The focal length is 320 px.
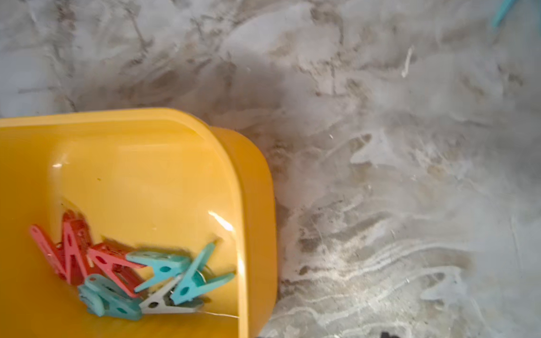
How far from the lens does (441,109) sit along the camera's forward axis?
17.7cm

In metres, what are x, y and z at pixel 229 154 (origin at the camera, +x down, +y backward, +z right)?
(-0.007, -0.173, -0.020)

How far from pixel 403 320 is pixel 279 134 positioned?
0.145 meters

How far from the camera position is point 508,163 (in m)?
0.163

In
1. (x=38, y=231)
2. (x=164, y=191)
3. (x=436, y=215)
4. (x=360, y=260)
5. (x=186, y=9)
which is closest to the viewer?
(x=436, y=215)

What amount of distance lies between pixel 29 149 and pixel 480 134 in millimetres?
344

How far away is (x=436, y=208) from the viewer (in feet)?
0.601

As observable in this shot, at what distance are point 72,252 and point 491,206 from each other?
334mm

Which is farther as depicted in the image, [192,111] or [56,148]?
[56,148]

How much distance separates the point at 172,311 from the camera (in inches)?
10.72

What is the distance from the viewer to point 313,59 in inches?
8.34

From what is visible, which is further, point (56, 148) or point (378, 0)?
point (56, 148)

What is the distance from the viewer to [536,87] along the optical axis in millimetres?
154

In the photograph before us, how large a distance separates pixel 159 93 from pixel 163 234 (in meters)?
0.105

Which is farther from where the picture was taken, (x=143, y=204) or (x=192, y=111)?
(x=143, y=204)

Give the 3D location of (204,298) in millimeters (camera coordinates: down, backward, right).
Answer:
(95, -264, -50)

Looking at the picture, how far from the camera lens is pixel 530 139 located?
0.157 m

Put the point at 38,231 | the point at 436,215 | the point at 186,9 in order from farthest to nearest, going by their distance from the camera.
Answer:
the point at 38,231 → the point at 186,9 → the point at 436,215

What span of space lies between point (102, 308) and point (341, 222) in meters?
0.207

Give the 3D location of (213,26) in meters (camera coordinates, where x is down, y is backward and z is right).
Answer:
(-0.097, -0.245, -0.039)

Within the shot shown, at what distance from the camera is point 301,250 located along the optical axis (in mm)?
227

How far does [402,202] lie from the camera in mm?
192

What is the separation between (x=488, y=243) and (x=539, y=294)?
0.127 ft
